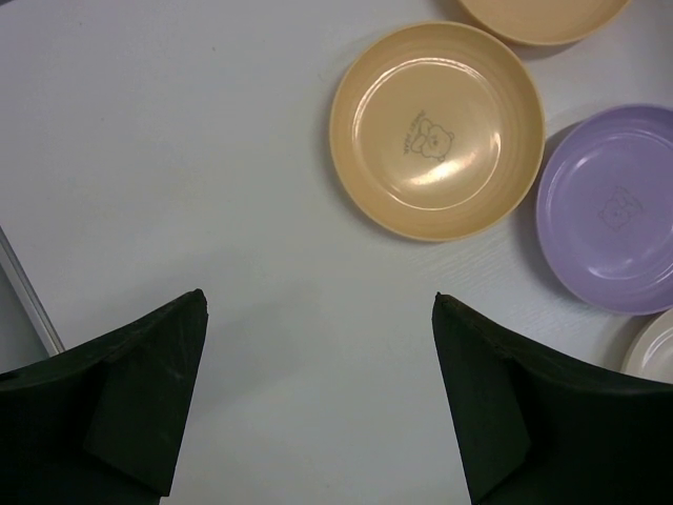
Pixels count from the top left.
| depth to point [62, 26] | 37.7 cm |
| depth to the yellow-orange plate @ [436, 132] | 39.3 cm |
| depth to the lilac plate @ [615, 210] | 40.3 cm |
| depth to point [153, 290] | 39.3 cm |
| depth to point [413, 458] | 41.4 cm |
| depth to point [654, 361] | 41.0 cm |
| point [313, 102] z-depth | 39.0 cm |
